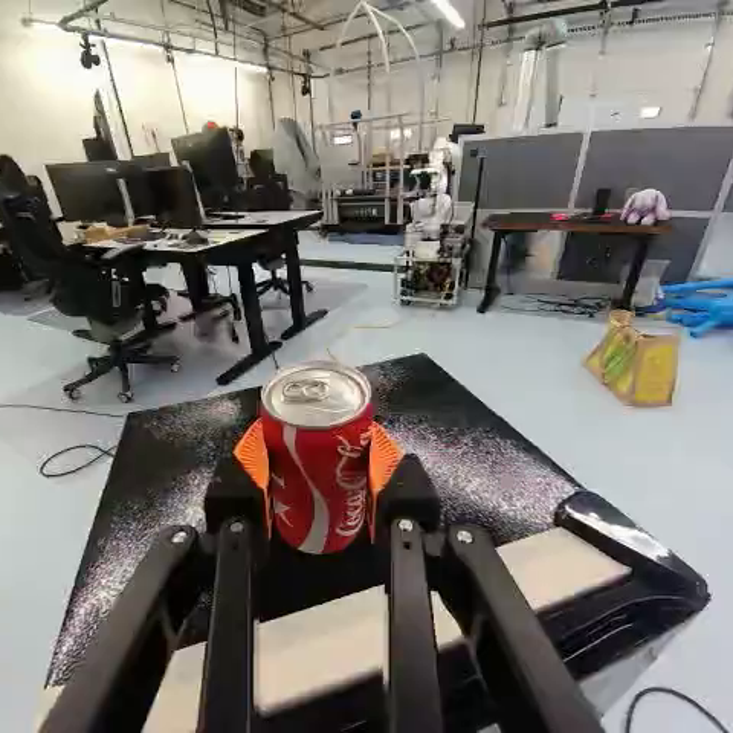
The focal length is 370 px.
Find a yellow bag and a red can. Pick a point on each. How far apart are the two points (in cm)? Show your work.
Yellow bag: at (632, 362), depth ≈ 171.7 cm
Red can: at (316, 408), depth ≈ 17.7 cm
Offset in the image plane ≈ 149.6 cm
Depth offset = 171.7 - 17.7 = 154.0 cm
Straight-line distance = sqrt(offset in the image plane^2 + depth offset^2) = sqrt(149.6^2 + 154.0^2) = 214.7 cm
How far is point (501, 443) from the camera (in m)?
0.41
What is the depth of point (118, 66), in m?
5.12
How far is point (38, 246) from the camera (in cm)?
166.2
